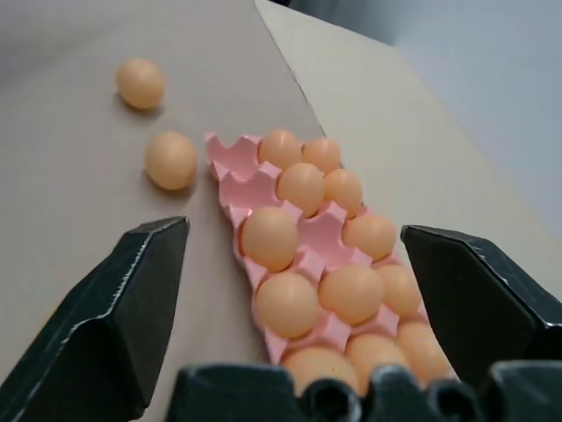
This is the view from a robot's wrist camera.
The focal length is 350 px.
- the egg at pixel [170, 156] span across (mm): 37
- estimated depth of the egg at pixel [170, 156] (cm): 25.0
